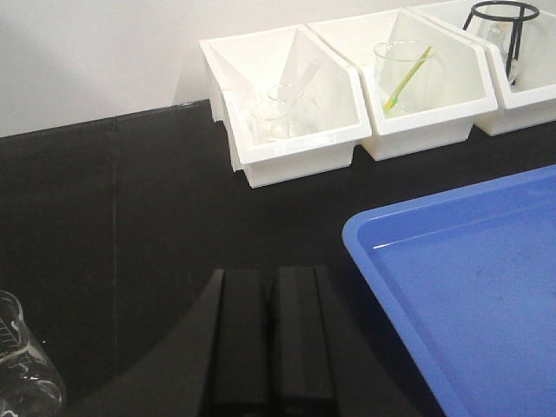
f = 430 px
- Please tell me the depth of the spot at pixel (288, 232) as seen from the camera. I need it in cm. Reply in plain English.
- Looks like 45.2 centimeters.
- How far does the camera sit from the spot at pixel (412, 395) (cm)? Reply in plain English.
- Its depth is about 31.3 centimeters.
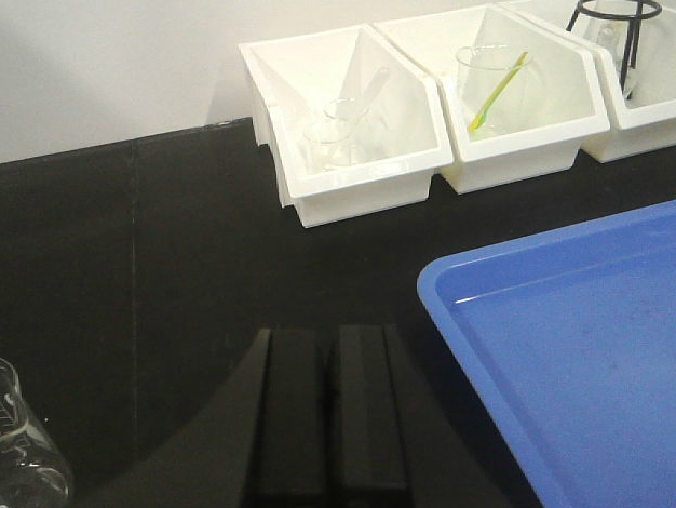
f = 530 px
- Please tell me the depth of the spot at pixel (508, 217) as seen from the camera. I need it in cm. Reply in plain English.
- Looks like 50.5 centimeters.
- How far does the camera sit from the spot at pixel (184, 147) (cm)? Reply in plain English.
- Its depth is about 64.9 centimeters.
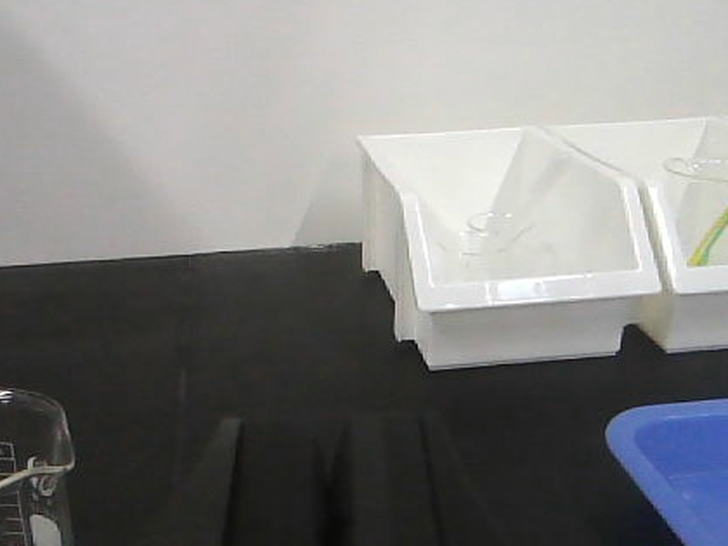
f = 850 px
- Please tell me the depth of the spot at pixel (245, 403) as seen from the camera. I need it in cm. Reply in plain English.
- Looks like 52.6 centimeters.
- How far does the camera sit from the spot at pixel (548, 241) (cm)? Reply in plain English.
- Its depth is about 64.8 centimeters.
